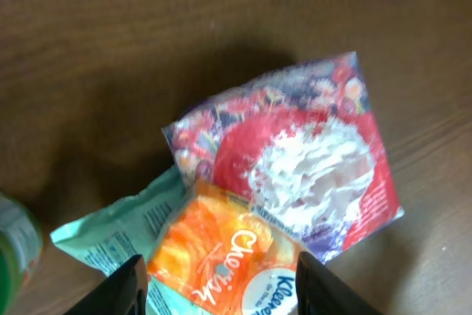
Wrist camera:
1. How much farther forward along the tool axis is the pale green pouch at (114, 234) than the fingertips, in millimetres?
Approximately 62 millimetres.
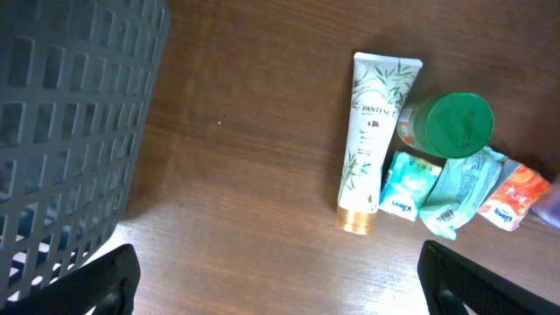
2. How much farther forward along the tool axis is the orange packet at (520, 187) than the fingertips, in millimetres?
Approximately 193 millimetres.
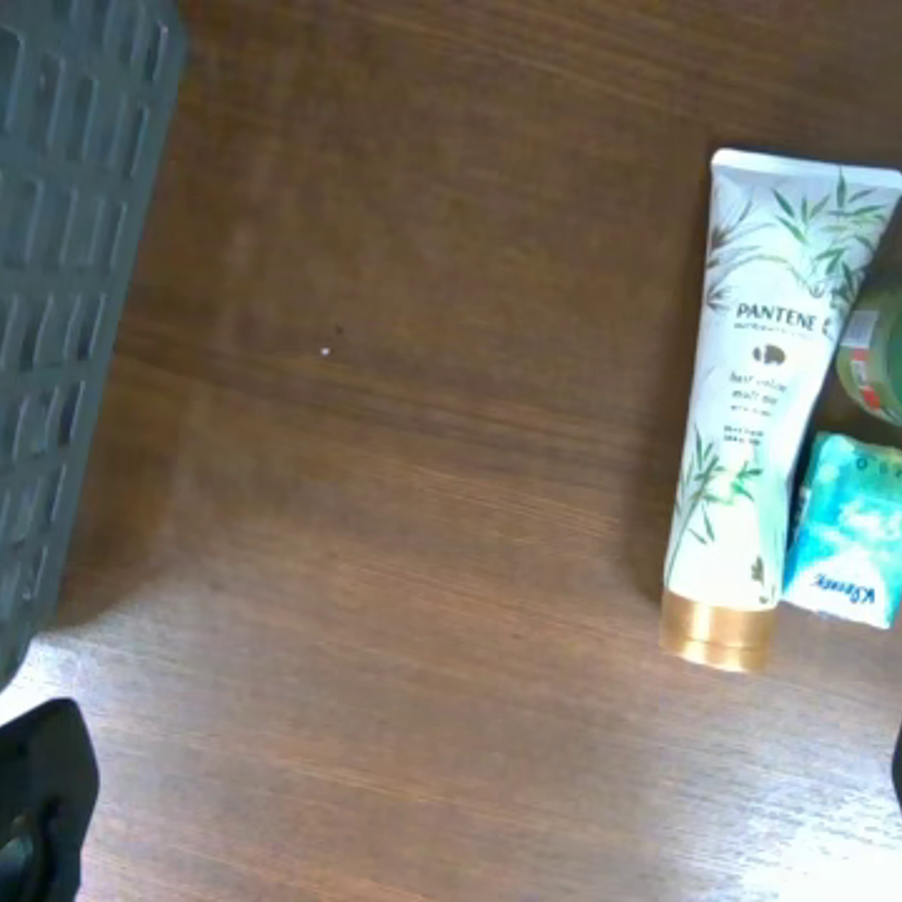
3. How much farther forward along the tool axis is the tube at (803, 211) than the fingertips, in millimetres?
Approximately 265 millimetres.
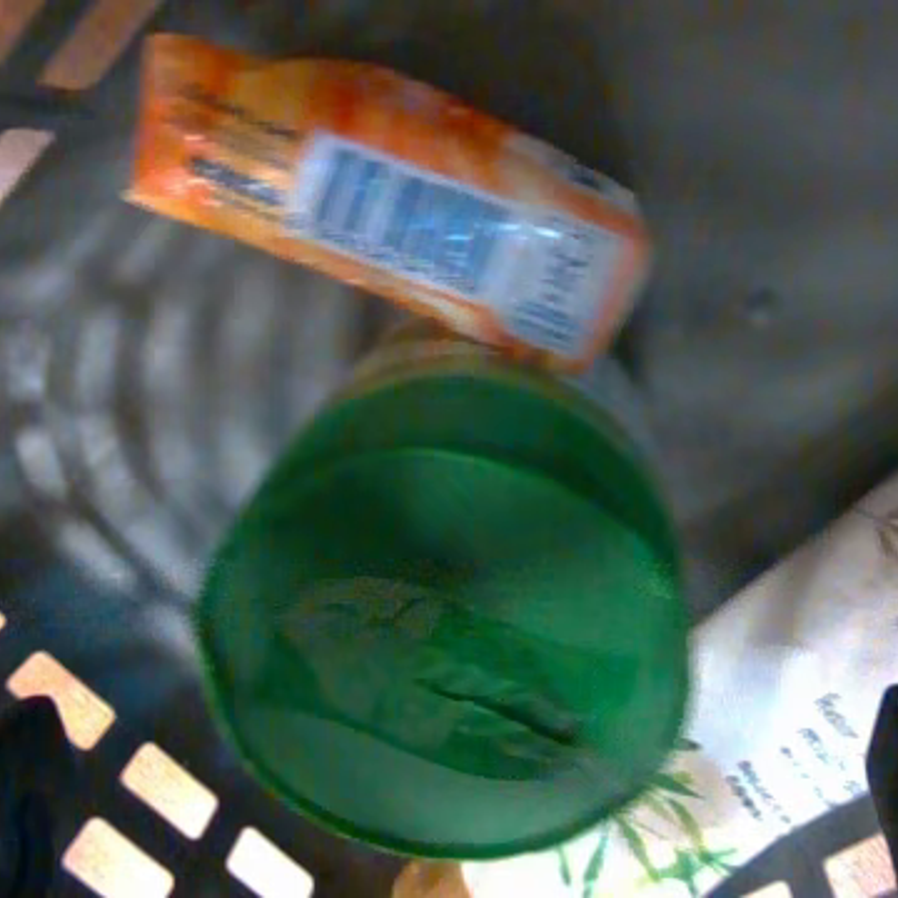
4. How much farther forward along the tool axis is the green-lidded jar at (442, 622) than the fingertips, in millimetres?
Approximately 10 millimetres.
